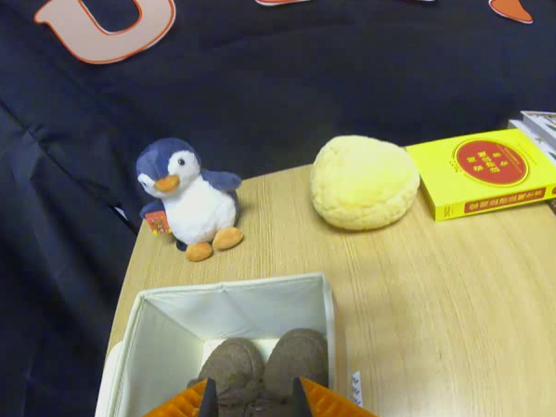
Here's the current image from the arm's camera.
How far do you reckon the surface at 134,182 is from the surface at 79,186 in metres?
Just about 0.162 m.
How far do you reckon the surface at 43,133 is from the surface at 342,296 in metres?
Just about 0.833 m.
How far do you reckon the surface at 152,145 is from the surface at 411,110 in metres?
Just about 0.496 m.
